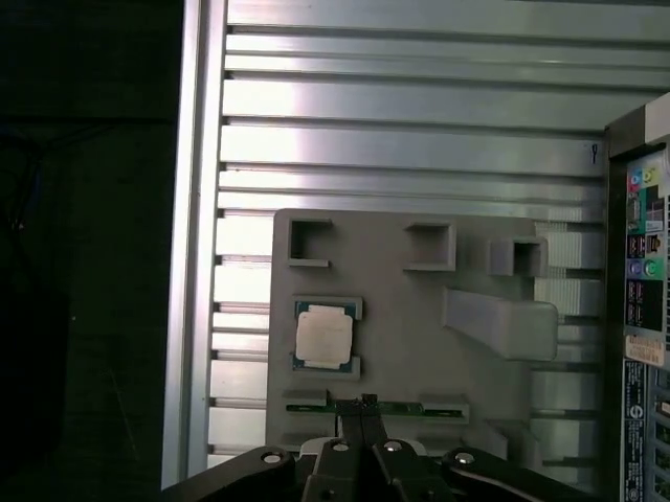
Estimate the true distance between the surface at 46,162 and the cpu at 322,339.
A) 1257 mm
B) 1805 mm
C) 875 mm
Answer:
A)
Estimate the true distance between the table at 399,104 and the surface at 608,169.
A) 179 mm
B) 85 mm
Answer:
A)
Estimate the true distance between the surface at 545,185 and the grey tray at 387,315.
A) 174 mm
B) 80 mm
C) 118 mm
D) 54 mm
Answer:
A)
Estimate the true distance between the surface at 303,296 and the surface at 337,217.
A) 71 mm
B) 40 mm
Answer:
A)
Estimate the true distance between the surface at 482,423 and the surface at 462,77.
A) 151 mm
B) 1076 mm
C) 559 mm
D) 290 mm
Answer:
D)
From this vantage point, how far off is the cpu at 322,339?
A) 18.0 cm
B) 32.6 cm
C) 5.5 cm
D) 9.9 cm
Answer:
B)
